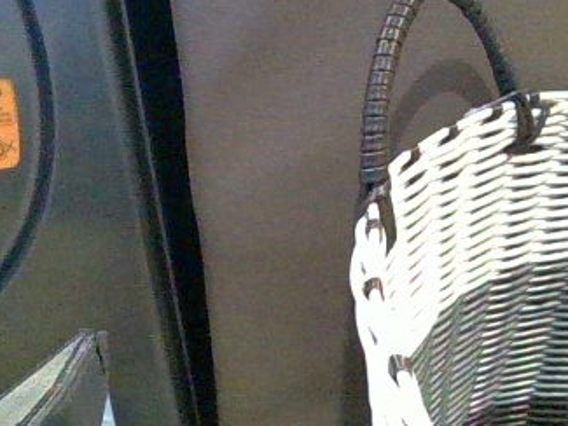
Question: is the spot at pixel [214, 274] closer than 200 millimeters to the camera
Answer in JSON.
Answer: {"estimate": false}

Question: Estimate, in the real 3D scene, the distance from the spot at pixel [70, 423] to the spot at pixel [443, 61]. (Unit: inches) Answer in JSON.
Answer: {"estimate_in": 14.4}

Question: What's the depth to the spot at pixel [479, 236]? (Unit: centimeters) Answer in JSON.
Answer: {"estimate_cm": 41.7}

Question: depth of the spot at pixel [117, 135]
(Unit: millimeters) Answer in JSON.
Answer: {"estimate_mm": 432}

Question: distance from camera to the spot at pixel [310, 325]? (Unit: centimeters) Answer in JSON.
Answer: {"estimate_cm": 54.2}

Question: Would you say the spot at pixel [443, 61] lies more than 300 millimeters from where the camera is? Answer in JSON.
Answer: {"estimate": true}

